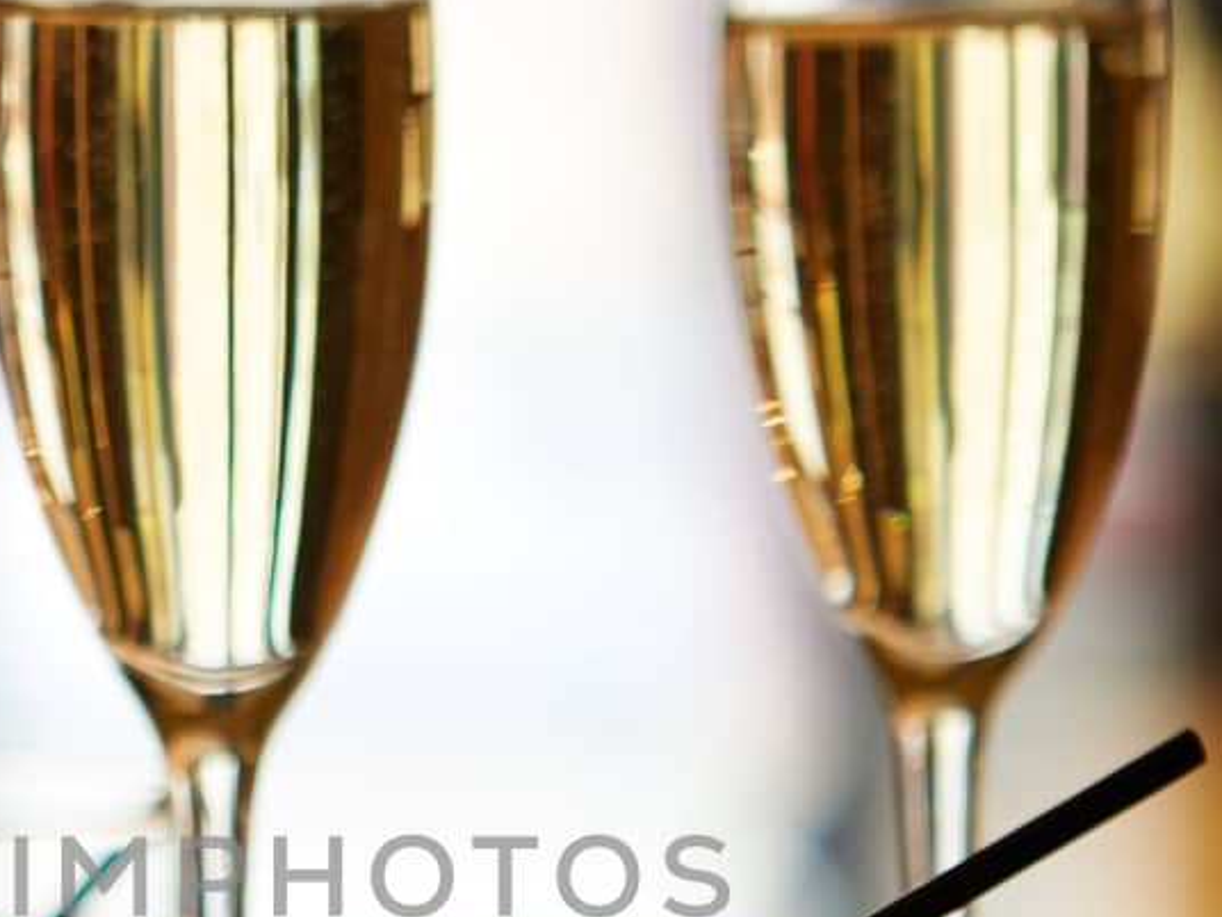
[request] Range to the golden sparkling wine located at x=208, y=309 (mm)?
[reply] Approx. 809 mm.
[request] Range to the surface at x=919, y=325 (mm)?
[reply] Approx. 833 mm.
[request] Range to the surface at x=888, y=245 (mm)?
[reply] Approx. 833 mm.
